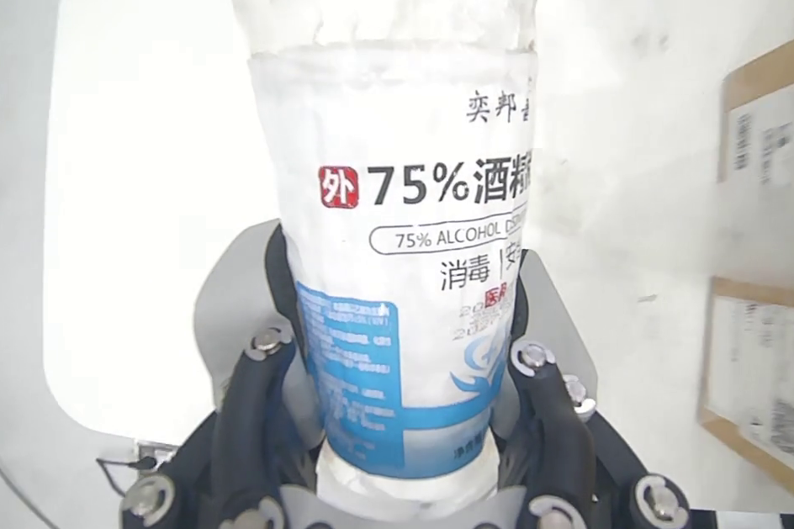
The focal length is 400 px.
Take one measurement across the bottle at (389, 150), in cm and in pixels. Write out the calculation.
True size ≈ 5.3 cm
Opposite edges: (270, 149), (531, 152)
Apparent size = √((531 - 270)² + (152 - 149)²) = 261 px
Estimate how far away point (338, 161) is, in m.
0.07
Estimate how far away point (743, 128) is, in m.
0.23
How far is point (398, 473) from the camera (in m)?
0.10
